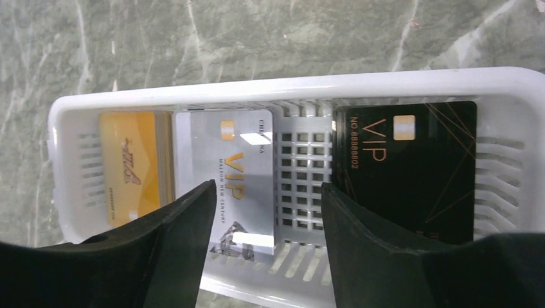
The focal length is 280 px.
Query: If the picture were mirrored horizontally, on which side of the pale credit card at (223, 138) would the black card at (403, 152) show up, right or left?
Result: left
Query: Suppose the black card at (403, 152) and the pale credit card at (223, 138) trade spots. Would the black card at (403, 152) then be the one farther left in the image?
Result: yes
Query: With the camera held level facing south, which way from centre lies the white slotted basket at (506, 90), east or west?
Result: west
